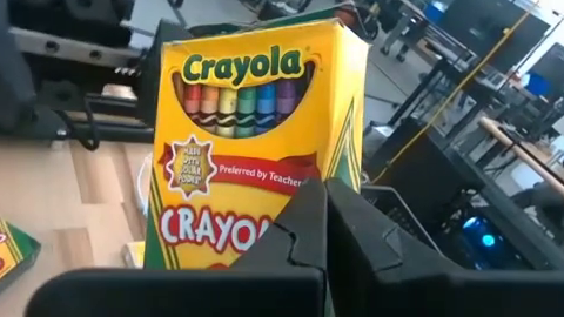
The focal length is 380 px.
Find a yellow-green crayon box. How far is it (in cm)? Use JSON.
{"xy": [254, 136], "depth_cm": 12.6}
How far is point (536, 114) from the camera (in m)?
2.797
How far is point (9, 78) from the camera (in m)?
0.129
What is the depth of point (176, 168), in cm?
14.0
